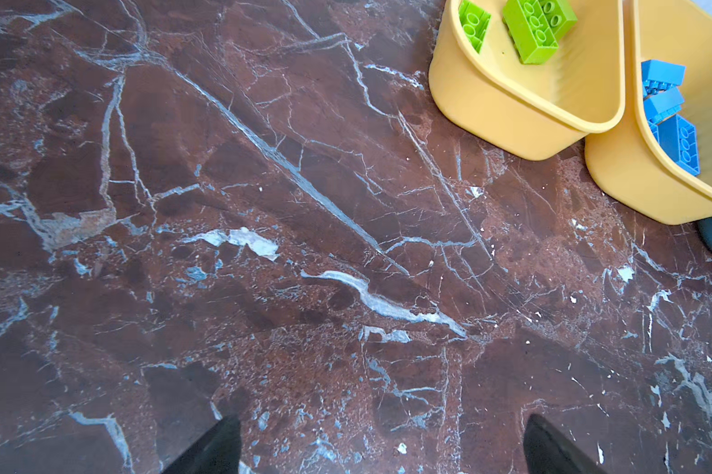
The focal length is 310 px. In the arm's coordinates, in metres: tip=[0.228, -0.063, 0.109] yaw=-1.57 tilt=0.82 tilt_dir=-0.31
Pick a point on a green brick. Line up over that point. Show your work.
Green brick: at (559, 12)
Spot straight below the gripper: (325, 401)
Error right in the picture ≈ 0.219 m
Error up in the picture ≈ 0.346 m
Picture right, in the arm's axes = (cos(yaw), sin(yaw)) = (cos(-1.57), sin(-1.57)) = (0.001, -1.000)
Picture up, in the arm's axes = (-sin(yaw), cos(yaw)) = (1.000, 0.001)
Move = error right · picture right + error up · picture up = 0.219 · (0.001, -1.000) + 0.346 · (1.000, 0.001) = (0.346, -0.219) m
Goal = tip + move = (0.228, -0.063) + (0.346, -0.219) = (0.574, -0.282) m
Length of the move = √(0.346² + (-0.219)²) = 0.409 m
Lined up before moving (within 0.02 m)? 0.409 ≥ 0.02, so no
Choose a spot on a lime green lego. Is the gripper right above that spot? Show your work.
Lime green lego: at (526, 22)
Spot straight below the gripper: (325, 401)
Error right in the picture ≈ 0.178 m
Error up in the picture ≈ 0.325 m
Picture right, in the arm's axes = (cos(yaw), sin(yaw)) = (cos(-1.57), sin(-1.57)) = (0.001, -1.000)
Picture up, in the arm's axes = (-sin(yaw), cos(yaw)) = (1.000, 0.001)
Move = error right · picture right + error up · picture up = 0.178 · (0.001, -1.000) + 0.325 · (1.000, 0.001) = (0.325, -0.178) m
Goal = tip + move = (0.228, -0.063) + (0.325, -0.178) = (0.553, -0.241) m
Length of the move = √(0.325² + (-0.178)²) = 0.371 m
Lined up (within 0.02 m)? 0.371 ≥ 0.02, so no
